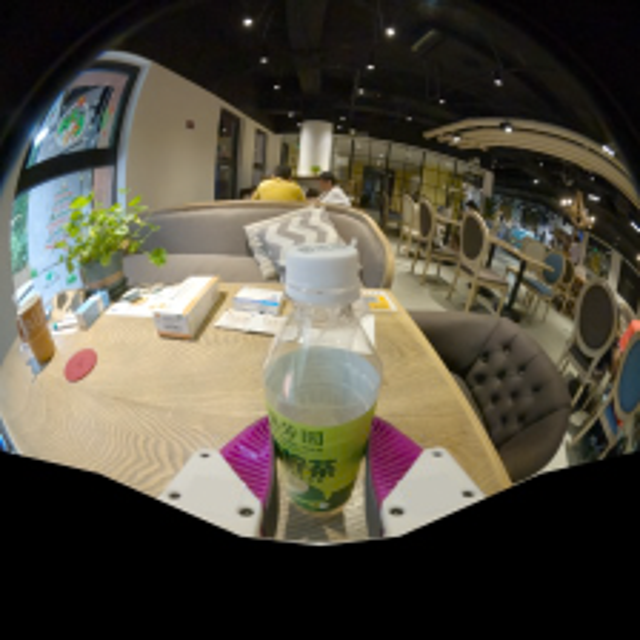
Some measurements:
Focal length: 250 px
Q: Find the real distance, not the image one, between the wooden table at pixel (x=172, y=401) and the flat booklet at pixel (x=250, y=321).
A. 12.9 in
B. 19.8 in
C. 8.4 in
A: C. 8.4 in
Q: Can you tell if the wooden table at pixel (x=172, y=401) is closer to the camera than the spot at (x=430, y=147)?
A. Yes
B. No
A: A. Yes
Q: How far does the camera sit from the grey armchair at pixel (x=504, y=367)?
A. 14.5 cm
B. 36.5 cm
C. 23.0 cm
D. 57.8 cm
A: D. 57.8 cm
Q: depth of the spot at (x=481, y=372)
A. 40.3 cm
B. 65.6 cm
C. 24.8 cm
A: B. 65.6 cm
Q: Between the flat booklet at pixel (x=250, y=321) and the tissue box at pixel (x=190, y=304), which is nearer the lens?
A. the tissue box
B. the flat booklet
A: A. the tissue box
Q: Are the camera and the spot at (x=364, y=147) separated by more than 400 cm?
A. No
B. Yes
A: B. Yes
